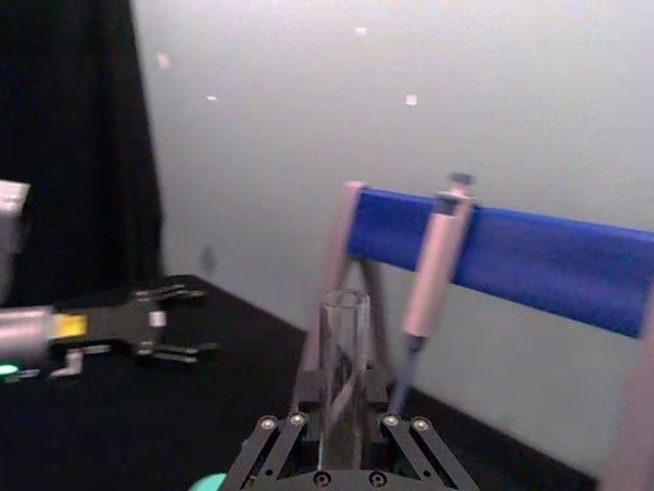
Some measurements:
Quick one: depth of the spot at pixel (393, 61), in centimeters? -> 51.1cm
Quick one: depth of the spot at pixel (64, 239), in centimeters? -> 93.5cm
Quick one: depth of the spot at pixel (66, 291), in centimeters? -> 96.1cm
Quick one: depth of the spot at pixel (336, 267), in centimeters? -> 44.8cm
Quick one: depth of the spot at pixel (72, 418), in centimeters? -> 48.0cm
